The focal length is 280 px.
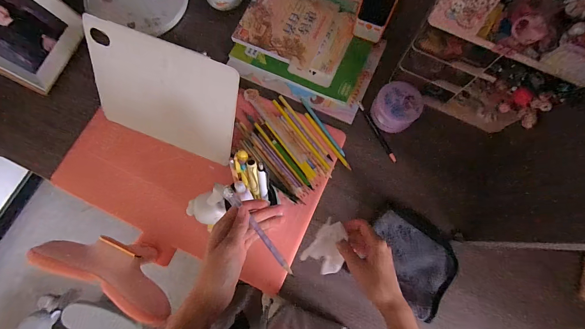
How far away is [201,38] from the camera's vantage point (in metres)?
0.650

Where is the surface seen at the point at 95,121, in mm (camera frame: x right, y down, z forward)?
(-379, -84, 538)

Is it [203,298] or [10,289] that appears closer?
[203,298]

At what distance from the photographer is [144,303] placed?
38.4 cm

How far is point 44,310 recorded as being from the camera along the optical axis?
1.056 meters

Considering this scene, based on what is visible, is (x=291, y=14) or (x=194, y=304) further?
(x=291, y=14)

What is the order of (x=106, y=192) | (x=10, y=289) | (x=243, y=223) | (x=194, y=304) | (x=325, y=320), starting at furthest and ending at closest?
1. (x=10, y=289)
2. (x=106, y=192)
3. (x=325, y=320)
4. (x=243, y=223)
5. (x=194, y=304)

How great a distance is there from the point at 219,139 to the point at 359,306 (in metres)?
0.372

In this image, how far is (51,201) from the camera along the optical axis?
1.292 m

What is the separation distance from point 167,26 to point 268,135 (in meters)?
0.343

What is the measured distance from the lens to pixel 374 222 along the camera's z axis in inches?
19.39

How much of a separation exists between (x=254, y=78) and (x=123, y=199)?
0.340 m

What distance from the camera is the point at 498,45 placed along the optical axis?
1.251 feet

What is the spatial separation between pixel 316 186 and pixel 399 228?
0.161 meters

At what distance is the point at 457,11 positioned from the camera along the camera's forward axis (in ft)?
1.229

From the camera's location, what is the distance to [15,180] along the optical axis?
1.158 meters

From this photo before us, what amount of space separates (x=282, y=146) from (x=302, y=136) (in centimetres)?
4.3

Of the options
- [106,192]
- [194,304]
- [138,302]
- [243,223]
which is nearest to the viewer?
[194,304]

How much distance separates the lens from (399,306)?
0.321m

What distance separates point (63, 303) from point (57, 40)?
1.030m

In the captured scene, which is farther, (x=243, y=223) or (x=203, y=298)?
(x=243, y=223)

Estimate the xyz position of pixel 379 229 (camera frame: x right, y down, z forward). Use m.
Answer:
(0.153, 0.114, 0.489)

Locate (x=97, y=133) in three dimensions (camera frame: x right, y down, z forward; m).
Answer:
(-0.374, -0.059, 0.536)
